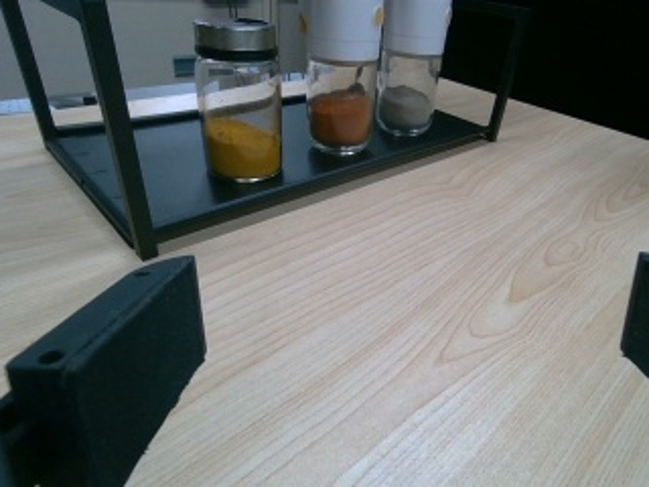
1. Quick one: depth of the white cap at pixel (416, 27), in inches? Number only.
16.2
2. Please estimate how far the white cap at pixel (416, 27) lies from the metal lid at pixel (236, 37). [inches] Number only.
7.6
3. What's the camera-distance offset of the metal lid at pixel (236, 37) beyond the spot at pixel (524, 421), in inches? Number only.
4.3
4. Give me the depth of the spot at pixel (459, 234). [inches] Number only.
13.2
5. Is the spot at pixel (534, 309) less than 20 inches out from the lens? (yes/no)
yes
6. Who is nearer to the camera, the spot at pixel (477, 380) or the spot at pixel (619, 232)?
spot at pixel (477, 380)
7. What depth would a depth sensor at the camera report for the spot at pixel (520, 423), in inches? Number only.
7.8
8. Tell me the distance from the viewpoint to the spot at pixel (329, 31). [inches] Number only.
14.4
